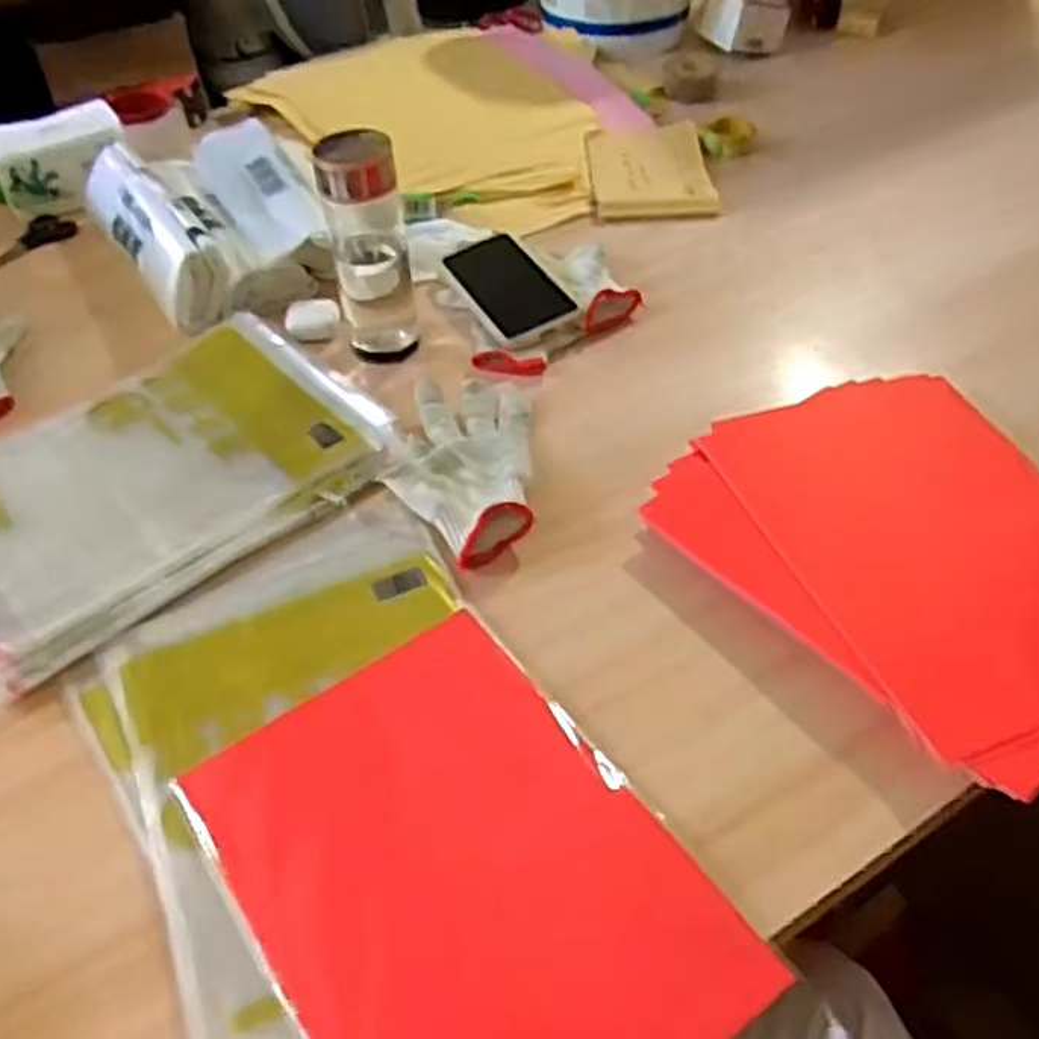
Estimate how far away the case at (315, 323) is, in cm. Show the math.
Opposite edges: (283, 320), (341, 320)
Physical size across the line of sight: about 5.4 cm
Size in the image = 341 - 283 = 58 px
Focal length: about 920 px
Distance from the camera = focal length * physical size / size in the image = 920 * 5.4 / 58 = 85.7 cm
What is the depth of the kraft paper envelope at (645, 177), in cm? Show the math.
Opposite edges: (588, 175), (710, 176)
Physical size across the line of sight: about 14.2 cm
Size in the image = sqrt((710 - 588)^2 + (176 - 175)^2) = 122 px
Distance from the camera = focal length * physical size / size in the image = 920 * 14.2 / 122 = 107.1 cm
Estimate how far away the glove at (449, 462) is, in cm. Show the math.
Opposite edges: (471, 378), (470, 568)
Physical size across the line of sight: about 14.8 cm
Size in the image = sqrt((471 - 470)^2 + (568 - 378)^2) = 190 px
Distance from the camera = focal length * physical size / size in the image = 920 * 14.8 / 190 = 71.7 cm
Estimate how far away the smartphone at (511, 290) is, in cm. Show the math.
Opposite edges: (472, 243), (544, 336)
Physical size across the line of sight: about 11.1 cm
Size in the image = sqrt((544 - 472)^2 + (336 - 243)^2) = 118 px
Distance from the camera = focal length * physical size / size in the image = 920 * 11.1 / 118 = 86.5 cm
